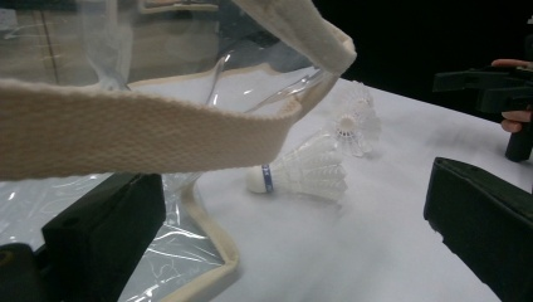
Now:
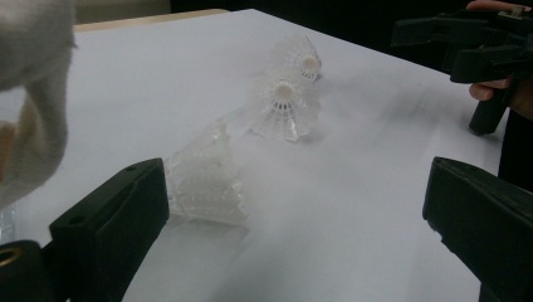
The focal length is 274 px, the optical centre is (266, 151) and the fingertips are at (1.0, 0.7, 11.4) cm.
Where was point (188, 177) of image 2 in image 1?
[312, 159]
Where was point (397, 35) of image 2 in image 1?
[438, 84]
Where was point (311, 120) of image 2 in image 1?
[373, 140]
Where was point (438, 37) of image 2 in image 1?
[470, 85]
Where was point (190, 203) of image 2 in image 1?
[311, 176]
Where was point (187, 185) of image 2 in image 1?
[310, 164]
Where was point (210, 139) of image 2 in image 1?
[323, 136]
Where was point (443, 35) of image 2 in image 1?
[474, 84]
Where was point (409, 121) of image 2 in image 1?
[451, 148]
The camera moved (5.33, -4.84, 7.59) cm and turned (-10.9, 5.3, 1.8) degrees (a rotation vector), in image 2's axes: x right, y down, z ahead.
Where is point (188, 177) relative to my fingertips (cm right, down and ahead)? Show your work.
In image 1: (312, 159)
Lens distortion: small
Corrected for the turn = (312, 159) rotated by (10.9, -5.3, -1.8) degrees = (286, 106)
Disparity in x = 286 - 188 = 98 px
Pixels from centre = 286 - 266 = 20 px
Depth = (focal length * move right - pixels from centre * move ahead) / disparity = (274 * 5.33 - 20 * 7.59) / 98 = (1460.42 - 151.8) / 98 = 1308.62 / 98 = 13.4 cm
Right of the camera = (x - centre x) * depth / focal length = (188 - 266) * 13.4 / 274 = -3.8 cm
Down from the camera = (y - centre y) * depth / focal length = (177 - 151) * 13.4 / 274 = 1.3 cm
Offset = (right, down, depth) - fingertips = (-3.8, 1.3, 13.4) - (1.0, 0.7, 11.4) = (-4.8, 0.6, 2.0) cm
Between the fingers? no
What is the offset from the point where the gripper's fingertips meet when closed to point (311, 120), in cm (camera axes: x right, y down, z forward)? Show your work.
In image 1: (373, 140)
Lens distortion: small
Corrected for the turn = (373, 140) rotated by (10.9, -5.3, -1.8) degrees = (346, 85)
Disparity in x = 346 - 311 = 35 px
Pixels from centre = 346 - 266 = 80 px
Depth = (focal length * move right - pixels from centre * move ahead) / disparity = (274 * 5.33 - 80 * 7.59) / 35 = (1460.42 - 607.2) / 35 = 853.22 / 35 = 24.4 cm
Right of the camera = (x - centre x) * depth / focal length = (311 - 266) * 24.4 / 274 = 4.0 cm
Down from the camera = (y - centre y) * depth / focal length = (120 - 151) * 24.4 / 274 = -2.8 cm
Offset = (right, down, depth) - fingertips = (4.0, -2.8, 24.4) - (1.0, 0.7, 11.4) = (3.0, -3.5, 13.0) cm
Between the fingers? no
